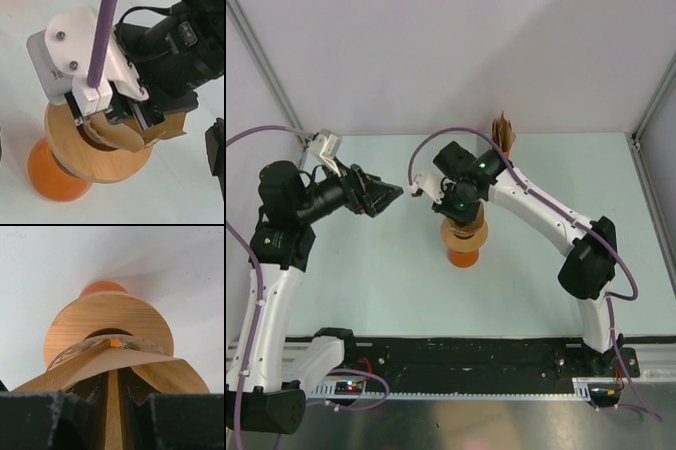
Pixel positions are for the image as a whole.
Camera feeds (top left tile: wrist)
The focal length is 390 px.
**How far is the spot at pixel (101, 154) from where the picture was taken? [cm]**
39.2 centimeters or so.

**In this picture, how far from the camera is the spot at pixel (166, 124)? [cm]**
It's 34.2 centimeters away.

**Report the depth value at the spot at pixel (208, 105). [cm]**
Approximately 69.1 centimeters.

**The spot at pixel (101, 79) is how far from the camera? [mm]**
About 213 millimeters from the camera.

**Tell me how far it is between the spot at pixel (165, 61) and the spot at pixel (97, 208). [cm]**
My estimate is 30.4 centimeters.

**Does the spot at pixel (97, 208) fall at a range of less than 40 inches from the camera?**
Yep.

